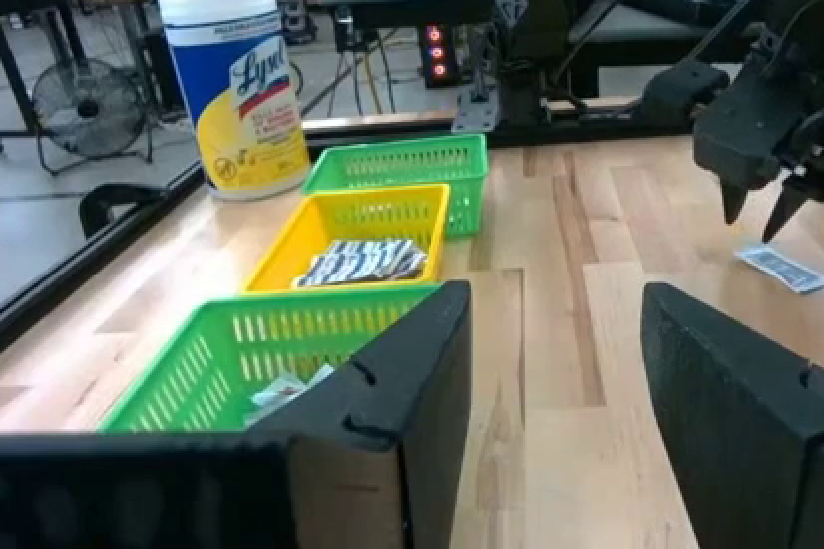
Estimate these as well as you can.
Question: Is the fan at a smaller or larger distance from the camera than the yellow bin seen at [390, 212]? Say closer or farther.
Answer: Farther.

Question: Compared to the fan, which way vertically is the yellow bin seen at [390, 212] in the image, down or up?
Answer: Down.

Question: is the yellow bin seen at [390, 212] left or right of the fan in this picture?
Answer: Right.

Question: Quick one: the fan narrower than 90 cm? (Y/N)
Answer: Y.

